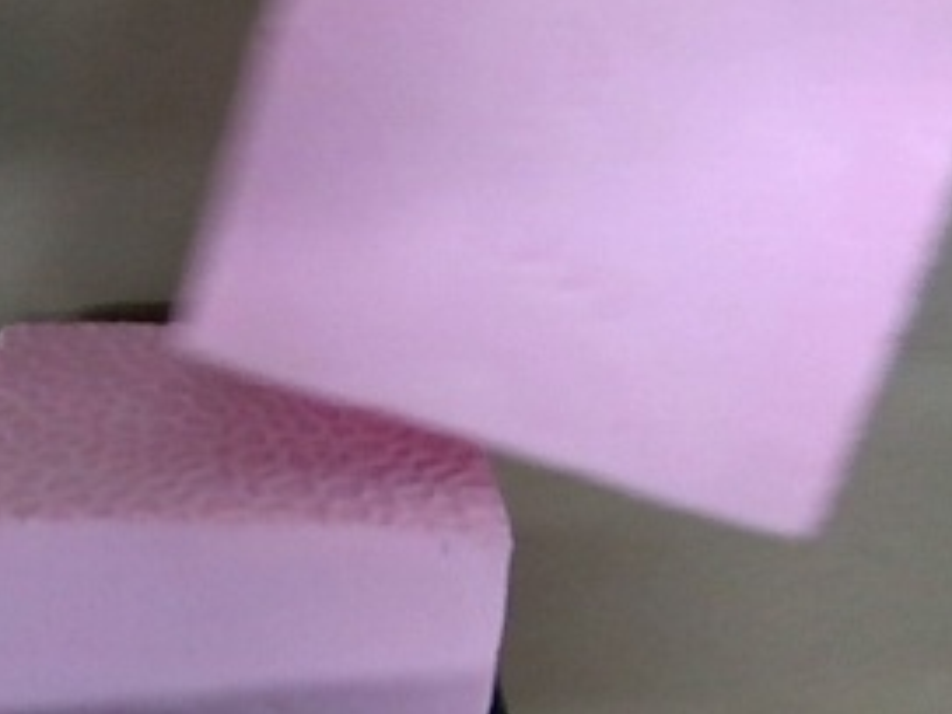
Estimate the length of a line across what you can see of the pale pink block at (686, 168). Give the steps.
True span: about 6.2 cm
Edge pixels: (259, 37), (934, 245)
Span in the image = sqrt((934 - 259)^2 + (245 - 37)^2) = 706 px
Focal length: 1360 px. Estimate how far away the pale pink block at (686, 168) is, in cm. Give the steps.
Depth = focal length * true span / span in the image = 1360 * 6.2 / 706 = 11.9 cm
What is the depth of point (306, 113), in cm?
11.9
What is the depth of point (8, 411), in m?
0.14
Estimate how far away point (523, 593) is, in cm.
19.1
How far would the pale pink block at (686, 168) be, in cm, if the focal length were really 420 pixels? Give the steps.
Depth = focal length * true span / span in the image = 420 * 6.2 / 706 = 3.7 cm
